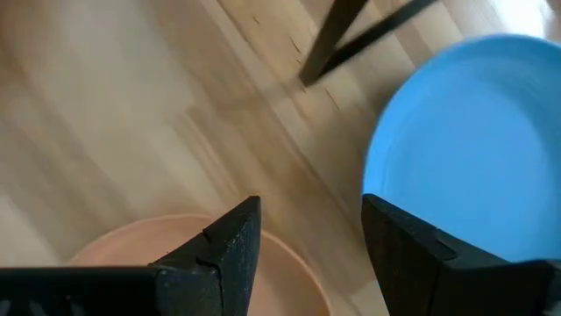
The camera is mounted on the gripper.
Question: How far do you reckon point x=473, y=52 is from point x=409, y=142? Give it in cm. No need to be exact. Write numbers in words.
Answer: Seven centimetres.

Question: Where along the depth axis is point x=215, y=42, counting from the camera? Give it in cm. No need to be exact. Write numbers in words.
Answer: Nineteen centimetres.

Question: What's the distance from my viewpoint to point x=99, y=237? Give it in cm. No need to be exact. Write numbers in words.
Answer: Eighteen centimetres.

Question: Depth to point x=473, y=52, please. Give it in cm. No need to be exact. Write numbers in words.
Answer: Eighteen centimetres.

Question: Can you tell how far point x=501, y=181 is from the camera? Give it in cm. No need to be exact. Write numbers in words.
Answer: Twenty-one centimetres.

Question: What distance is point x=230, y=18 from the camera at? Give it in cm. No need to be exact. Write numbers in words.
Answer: Nineteen centimetres.

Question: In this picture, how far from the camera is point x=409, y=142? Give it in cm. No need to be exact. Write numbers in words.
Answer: Twenty centimetres.

